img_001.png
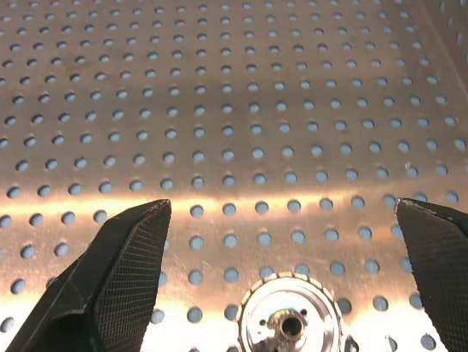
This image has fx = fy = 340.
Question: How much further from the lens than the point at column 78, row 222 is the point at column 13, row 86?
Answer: ~0.052 metres.

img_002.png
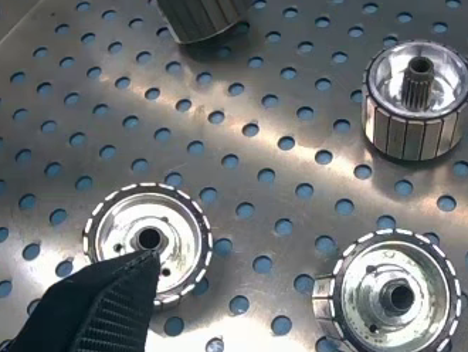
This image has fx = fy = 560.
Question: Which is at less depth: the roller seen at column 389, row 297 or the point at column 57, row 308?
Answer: The point at column 57, row 308.

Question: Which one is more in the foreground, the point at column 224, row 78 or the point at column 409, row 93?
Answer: The point at column 409, row 93.

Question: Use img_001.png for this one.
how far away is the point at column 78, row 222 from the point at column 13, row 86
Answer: ~0.136 metres.

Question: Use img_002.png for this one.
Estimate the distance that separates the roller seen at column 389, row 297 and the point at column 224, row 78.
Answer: ~0.123 metres.

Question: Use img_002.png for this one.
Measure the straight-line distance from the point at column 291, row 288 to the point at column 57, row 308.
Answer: ~0.127 metres.

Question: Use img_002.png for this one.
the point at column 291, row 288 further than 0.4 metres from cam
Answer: No.

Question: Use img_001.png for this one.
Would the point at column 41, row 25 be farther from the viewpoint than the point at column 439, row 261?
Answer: Yes.

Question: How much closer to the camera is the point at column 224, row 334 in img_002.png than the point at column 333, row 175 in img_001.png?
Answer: 0.035 metres.

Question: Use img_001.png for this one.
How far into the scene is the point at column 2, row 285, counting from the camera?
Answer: ~0.197 metres.

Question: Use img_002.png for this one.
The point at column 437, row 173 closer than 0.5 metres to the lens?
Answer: Yes.

